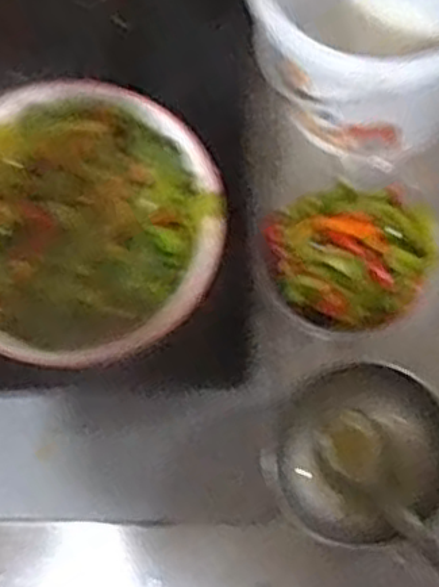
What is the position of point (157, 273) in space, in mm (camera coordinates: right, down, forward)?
(-39, -11, 561)

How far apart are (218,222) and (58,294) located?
0.113 metres

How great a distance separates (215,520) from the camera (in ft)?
1.984

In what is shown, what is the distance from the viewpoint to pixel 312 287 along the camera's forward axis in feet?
2.045

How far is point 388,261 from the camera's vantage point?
623 mm

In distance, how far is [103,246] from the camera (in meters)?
0.554

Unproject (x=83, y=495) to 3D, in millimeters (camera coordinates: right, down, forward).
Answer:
(-100, 148, 618)

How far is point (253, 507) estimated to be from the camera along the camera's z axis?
0.604m

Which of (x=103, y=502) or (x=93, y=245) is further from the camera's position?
(x=103, y=502)

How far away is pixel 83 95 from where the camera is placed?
61.0 cm

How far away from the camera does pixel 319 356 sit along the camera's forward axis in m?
0.615

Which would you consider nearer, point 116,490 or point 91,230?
point 91,230

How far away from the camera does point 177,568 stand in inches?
23.81

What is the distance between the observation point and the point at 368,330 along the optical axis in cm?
61.5

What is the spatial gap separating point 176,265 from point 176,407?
0.367ft

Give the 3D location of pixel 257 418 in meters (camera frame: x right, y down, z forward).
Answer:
(0.027, 0.090, 0.610)

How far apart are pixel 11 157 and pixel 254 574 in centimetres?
33.1

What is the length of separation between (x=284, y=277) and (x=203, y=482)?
6.32 inches

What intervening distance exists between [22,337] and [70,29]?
0.380m

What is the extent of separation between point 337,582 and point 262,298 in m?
0.212
